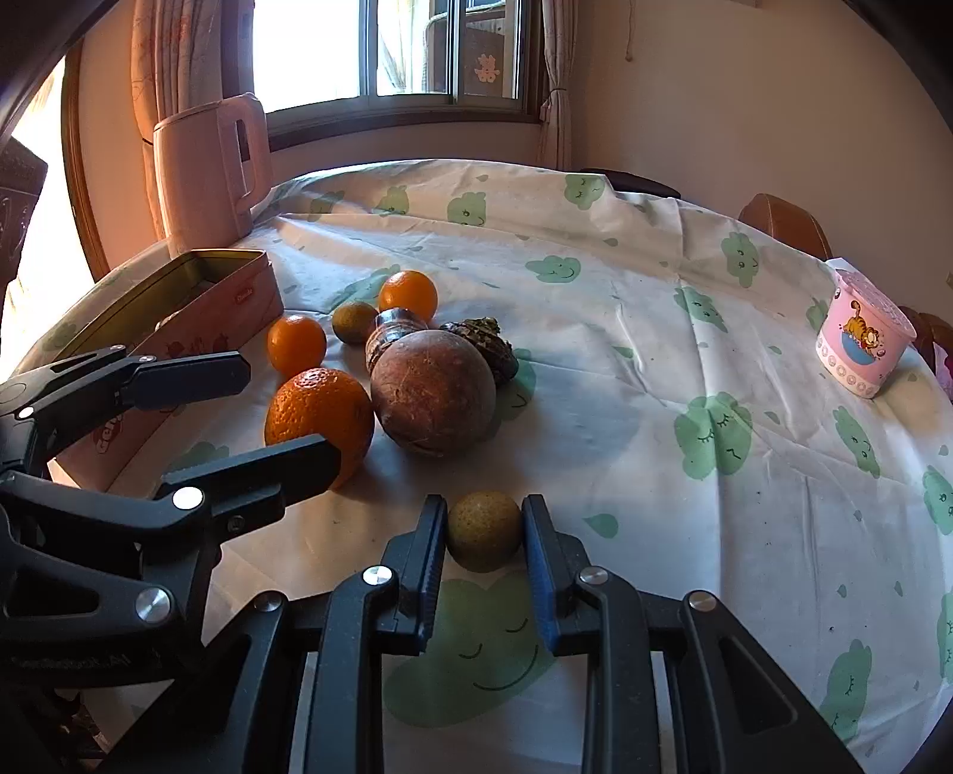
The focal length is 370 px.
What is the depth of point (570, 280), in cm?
26.5
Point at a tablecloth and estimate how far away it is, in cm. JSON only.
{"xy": [626, 334], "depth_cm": 21.4}
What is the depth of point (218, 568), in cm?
10.6
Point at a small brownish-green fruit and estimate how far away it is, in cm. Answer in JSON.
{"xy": [484, 530], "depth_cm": 10.3}
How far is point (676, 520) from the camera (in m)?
0.127
